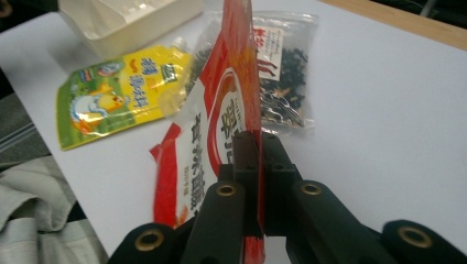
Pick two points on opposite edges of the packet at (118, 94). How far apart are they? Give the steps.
Real size ≈ 18.4 cm
Opposite edges: (57, 115), (188, 71)
Size in the image = √((188 − 57)² + (115 − 71)²) = 138 px
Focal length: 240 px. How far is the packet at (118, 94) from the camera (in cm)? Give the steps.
Depth = focal length × real size / size in the image = 240 × 18.4 / 138 = 32.0 cm
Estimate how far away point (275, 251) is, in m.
0.213
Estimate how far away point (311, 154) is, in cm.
26.6
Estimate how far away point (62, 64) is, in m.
0.404
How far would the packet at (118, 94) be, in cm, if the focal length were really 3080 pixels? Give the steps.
Depth = focal length × real size / size in the image = 3080 × 18.4 / 138 = 410.7 cm
